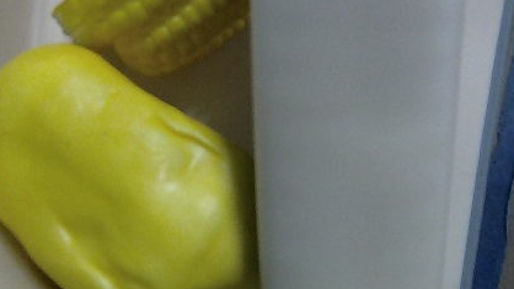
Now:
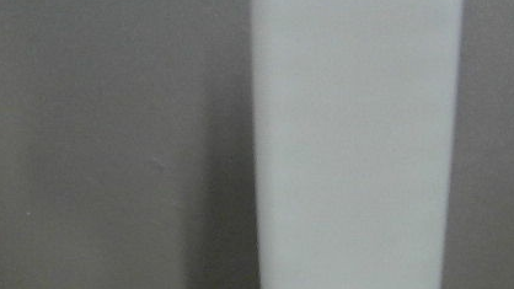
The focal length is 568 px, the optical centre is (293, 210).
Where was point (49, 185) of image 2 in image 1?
out of view
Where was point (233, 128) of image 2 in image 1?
out of view
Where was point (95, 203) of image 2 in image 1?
out of view
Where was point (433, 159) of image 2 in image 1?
moved
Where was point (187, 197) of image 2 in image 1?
out of view
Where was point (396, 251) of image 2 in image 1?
moved
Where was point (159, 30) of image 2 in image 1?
out of view
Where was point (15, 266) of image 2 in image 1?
out of view
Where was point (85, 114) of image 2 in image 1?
out of view
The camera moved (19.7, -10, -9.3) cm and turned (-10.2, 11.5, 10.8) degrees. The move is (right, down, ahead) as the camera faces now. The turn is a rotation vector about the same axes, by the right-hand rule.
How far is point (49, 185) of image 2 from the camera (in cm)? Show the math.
Match in image 1: out of view, so can't triangulate
Estimated depth ~ 26.3 cm
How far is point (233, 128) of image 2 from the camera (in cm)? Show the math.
Match in image 1: out of view, so can't triangulate
Estimated depth ~ 25.7 cm
